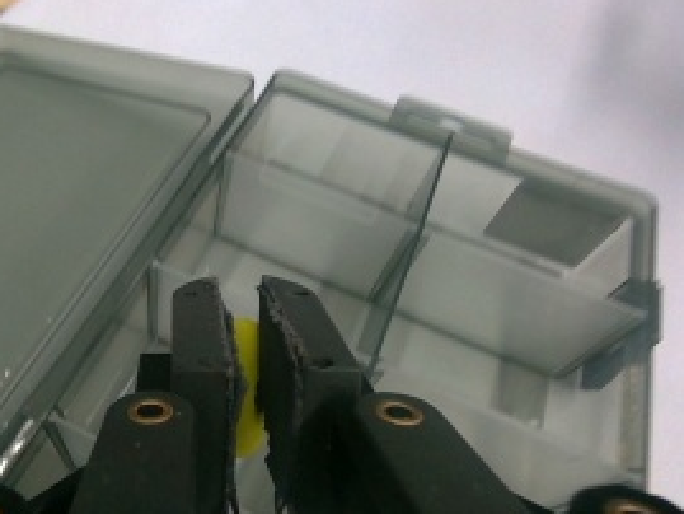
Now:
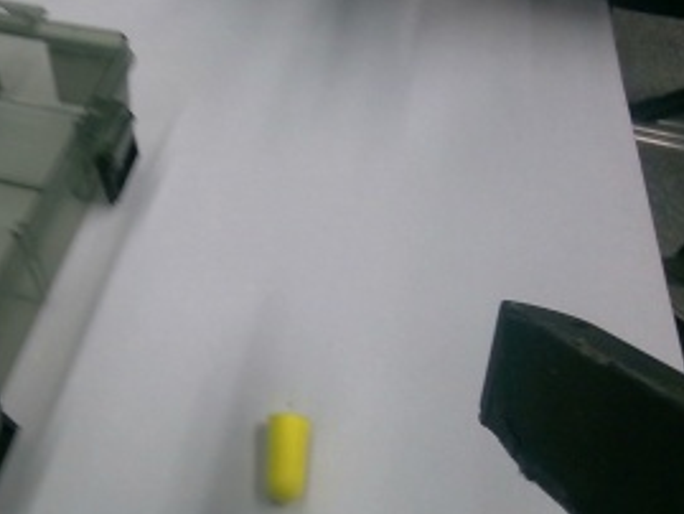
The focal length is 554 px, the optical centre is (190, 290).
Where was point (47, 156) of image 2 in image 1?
[540, 329]
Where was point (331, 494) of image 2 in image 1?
out of view
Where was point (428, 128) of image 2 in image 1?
out of view
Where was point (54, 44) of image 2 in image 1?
[532, 184]
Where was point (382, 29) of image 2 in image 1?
out of view
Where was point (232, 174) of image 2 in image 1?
out of view
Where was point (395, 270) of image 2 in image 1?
out of view
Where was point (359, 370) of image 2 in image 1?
out of view
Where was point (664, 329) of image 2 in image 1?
out of view
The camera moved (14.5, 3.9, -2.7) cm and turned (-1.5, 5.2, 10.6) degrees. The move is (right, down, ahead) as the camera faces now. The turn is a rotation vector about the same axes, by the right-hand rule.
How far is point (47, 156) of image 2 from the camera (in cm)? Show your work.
In image 1: (540, 329)
Lens distortion: small
Without the rotation = (540, 329) rotated by (1.5, -5.2, -10.6) degrees = (473, 256)
Parallax in x = 473 − 47 = 426 px
Pixels from centre = 473 − 190 = 283 px
Depth = (focal length × move right − pixels from centre × move ahead) / parallax = (554 × 14.5 − 283 × (-2.7)) / 426 = (8033 − (-764.1)) / 426 = 8797.1 / 426 = 20.7 cm
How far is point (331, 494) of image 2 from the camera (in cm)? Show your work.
In image 1: out of view, so can't triangulate
Depth by eye ≈ 16.8 cm
